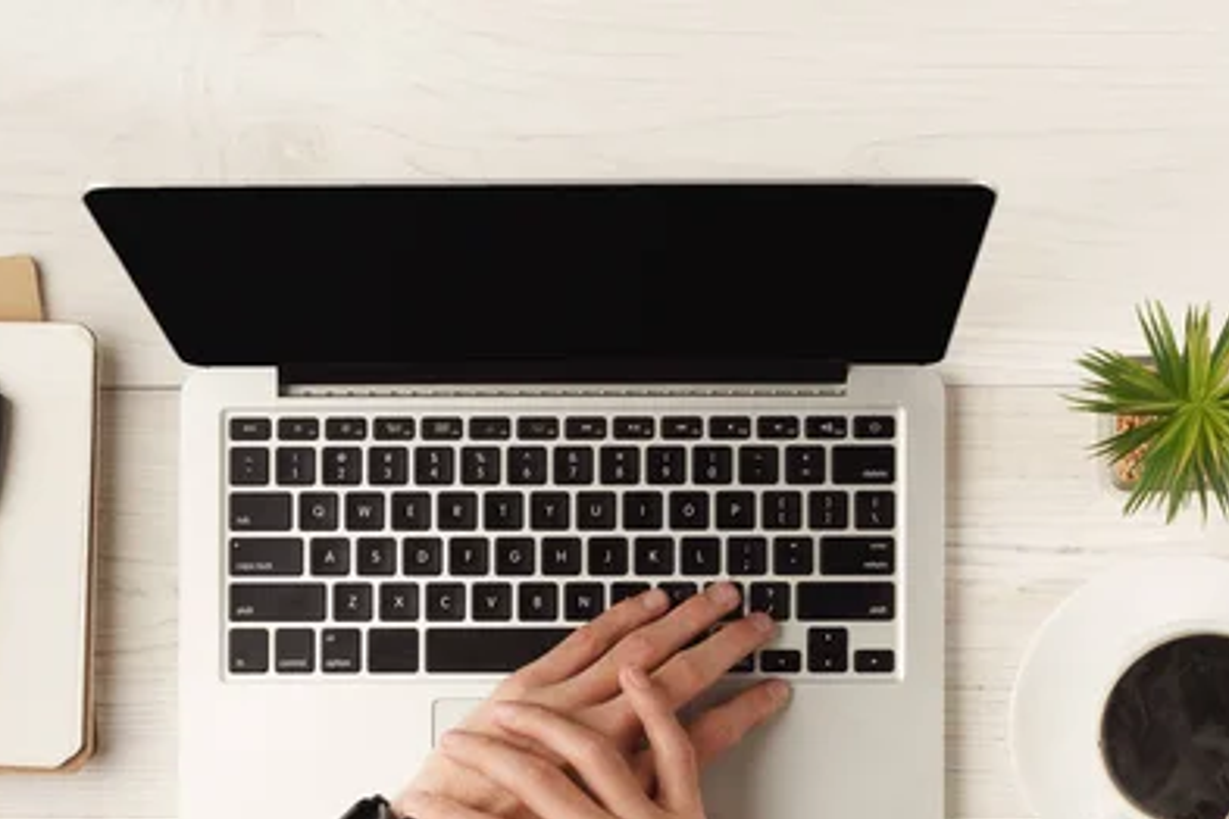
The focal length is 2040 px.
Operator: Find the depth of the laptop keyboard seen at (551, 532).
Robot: It's roughly 832 mm from the lens.
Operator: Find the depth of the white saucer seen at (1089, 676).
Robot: It's roughly 827 mm from the lens.
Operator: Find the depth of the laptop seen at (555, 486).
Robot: It's roughly 833 mm from the lens.
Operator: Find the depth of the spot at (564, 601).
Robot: It's roughly 832 mm from the lens.
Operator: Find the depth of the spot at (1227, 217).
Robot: It's roughly 849 mm from the lens.
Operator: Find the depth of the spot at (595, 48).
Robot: It's roughly 857 mm from the lens.
